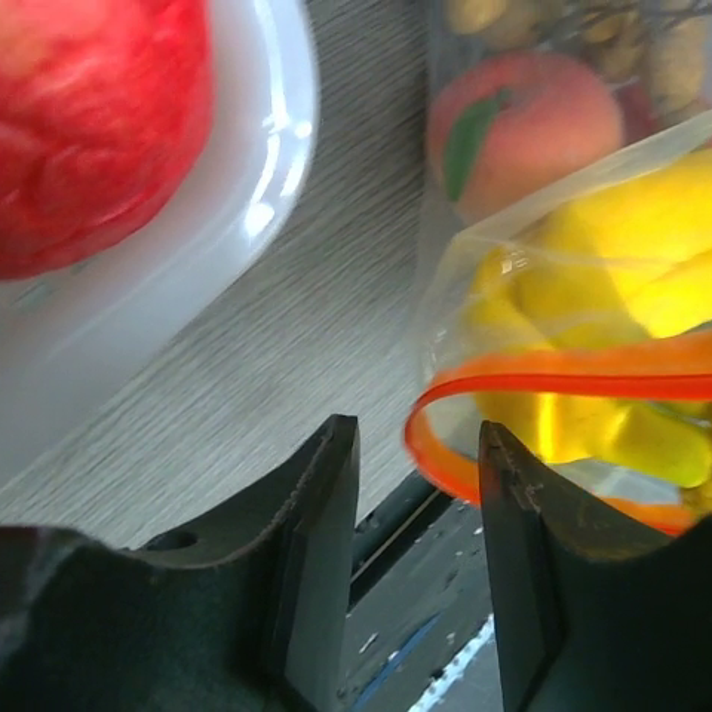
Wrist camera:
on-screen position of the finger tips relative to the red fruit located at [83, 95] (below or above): below
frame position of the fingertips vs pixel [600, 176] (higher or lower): lower
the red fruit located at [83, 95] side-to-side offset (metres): left by 0.033
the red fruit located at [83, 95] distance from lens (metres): 0.060
